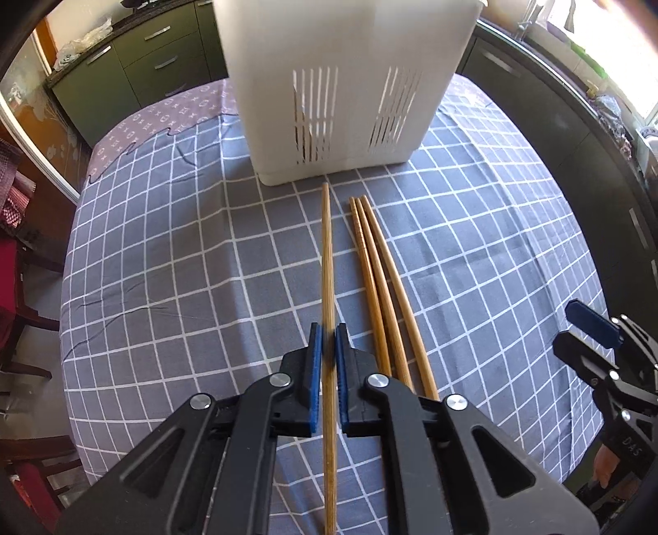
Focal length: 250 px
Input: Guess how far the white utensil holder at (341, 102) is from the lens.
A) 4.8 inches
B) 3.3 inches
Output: A
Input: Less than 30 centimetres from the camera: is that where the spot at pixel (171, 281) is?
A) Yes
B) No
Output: A
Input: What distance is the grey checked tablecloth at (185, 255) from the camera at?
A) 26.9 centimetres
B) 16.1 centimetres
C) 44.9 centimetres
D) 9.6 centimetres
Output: B
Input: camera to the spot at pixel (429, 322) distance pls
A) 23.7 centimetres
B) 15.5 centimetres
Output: B
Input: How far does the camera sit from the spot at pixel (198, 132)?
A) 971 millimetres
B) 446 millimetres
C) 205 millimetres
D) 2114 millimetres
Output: C
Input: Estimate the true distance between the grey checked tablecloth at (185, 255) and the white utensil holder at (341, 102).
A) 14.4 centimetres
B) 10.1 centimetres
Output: A
